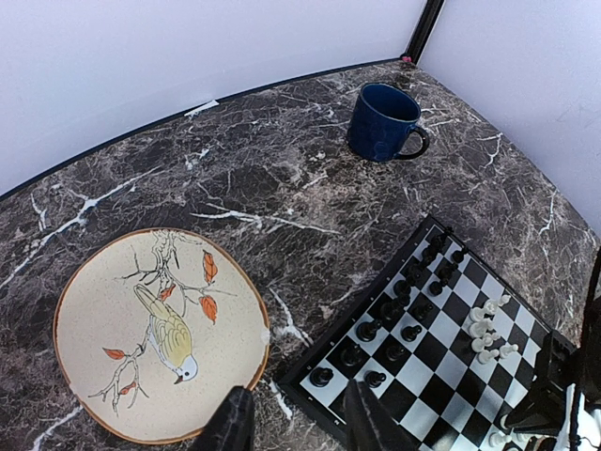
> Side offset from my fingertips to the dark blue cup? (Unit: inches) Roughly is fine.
right: 5 inches
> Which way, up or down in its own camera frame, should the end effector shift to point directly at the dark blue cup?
up
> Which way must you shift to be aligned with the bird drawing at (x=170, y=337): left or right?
left
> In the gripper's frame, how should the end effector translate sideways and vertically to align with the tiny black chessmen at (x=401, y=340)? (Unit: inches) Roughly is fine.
right: 4 inches, down: 5 inches
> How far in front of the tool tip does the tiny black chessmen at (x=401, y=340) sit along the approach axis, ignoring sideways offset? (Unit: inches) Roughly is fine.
6 inches
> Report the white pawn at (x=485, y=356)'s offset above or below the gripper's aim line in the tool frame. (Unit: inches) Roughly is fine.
down: 6 inches
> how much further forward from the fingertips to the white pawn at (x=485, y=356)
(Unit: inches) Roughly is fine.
6 inches
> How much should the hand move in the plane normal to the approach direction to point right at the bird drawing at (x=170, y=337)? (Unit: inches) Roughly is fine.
left: 4 inches, down: 4 inches
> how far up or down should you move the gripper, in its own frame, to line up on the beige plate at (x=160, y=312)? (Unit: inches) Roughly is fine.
down: 4 inches
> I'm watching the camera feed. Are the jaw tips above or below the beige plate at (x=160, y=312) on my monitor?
below
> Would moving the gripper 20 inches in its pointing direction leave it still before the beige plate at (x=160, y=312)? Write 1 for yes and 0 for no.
0
